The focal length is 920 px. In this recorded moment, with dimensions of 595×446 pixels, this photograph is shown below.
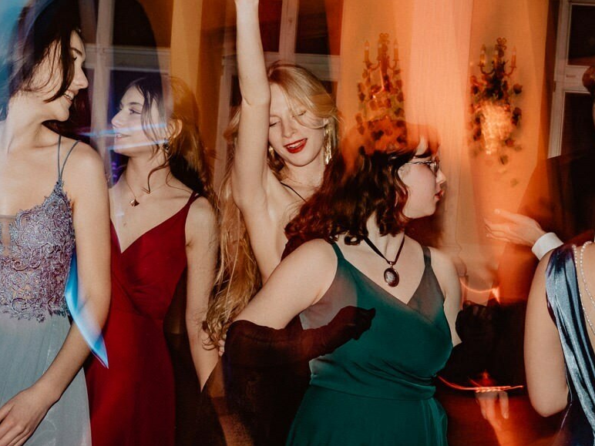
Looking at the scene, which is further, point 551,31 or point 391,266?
point 551,31

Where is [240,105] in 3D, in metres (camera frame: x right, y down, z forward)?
(-0.14, -0.29, 2.28)

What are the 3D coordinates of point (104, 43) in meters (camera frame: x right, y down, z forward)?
(-0.48, -0.45, 2.30)

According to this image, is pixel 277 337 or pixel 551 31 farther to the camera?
pixel 551 31

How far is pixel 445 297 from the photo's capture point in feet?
7.09

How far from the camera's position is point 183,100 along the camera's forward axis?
233 centimetres

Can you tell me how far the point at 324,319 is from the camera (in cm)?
205

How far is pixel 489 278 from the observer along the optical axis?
7.78 feet

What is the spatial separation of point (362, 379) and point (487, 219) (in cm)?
63

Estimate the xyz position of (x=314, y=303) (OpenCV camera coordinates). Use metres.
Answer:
(0.04, 0.18, 2.05)

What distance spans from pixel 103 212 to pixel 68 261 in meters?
0.14

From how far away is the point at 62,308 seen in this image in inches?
88.0

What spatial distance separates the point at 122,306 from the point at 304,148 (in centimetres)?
59

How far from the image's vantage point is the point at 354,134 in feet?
7.60

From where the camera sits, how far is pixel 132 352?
7.53 feet

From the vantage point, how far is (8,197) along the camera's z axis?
2176 millimetres

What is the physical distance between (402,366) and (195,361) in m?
0.54

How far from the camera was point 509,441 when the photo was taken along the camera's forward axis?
2361mm

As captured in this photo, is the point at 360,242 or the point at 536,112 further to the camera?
the point at 536,112

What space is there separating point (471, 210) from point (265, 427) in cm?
77

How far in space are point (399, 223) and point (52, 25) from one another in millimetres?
989
